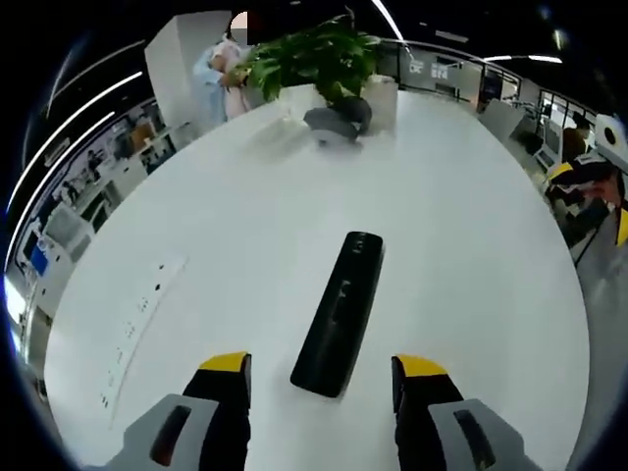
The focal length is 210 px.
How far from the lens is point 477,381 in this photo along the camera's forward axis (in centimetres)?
11.0

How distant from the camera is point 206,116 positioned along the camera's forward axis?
65.94 inches

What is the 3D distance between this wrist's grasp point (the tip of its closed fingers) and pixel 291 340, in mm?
45

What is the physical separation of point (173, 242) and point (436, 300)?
0.34 m

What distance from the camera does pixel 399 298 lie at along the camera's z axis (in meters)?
0.17

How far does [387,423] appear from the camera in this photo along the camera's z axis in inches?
4.18

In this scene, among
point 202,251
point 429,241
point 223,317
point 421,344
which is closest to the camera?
point 421,344

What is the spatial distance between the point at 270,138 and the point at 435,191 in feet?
1.33

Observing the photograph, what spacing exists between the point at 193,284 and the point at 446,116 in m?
0.89

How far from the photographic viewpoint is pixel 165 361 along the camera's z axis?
0.14 meters

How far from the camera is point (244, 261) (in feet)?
0.70

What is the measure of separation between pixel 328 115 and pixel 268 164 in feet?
0.47

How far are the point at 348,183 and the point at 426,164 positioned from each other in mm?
155

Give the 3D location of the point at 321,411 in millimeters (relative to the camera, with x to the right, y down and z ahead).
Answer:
(-3, 115, 118)

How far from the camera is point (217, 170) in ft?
1.25

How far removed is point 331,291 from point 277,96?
0.47 metres

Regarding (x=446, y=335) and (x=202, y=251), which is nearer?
(x=446, y=335)

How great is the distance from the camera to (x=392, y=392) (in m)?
0.12

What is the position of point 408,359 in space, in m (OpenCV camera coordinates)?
(0.043, 0.056, 0.091)

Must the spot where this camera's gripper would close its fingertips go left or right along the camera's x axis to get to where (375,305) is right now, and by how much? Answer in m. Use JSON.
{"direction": "right", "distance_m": 0.045}

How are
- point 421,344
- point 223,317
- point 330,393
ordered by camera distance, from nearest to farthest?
point 330,393, point 421,344, point 223,317

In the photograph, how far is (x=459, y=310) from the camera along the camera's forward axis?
0.15 metres

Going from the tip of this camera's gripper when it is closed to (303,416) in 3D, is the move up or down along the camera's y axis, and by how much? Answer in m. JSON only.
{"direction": "down", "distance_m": 0.069}

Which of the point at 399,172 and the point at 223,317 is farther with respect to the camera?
the point at 399,172

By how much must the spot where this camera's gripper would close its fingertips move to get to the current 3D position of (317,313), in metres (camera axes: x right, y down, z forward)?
(-0.004, -0.002, 0.037)

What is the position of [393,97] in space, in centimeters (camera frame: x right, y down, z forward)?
(17.2, -38.6, 38.9)
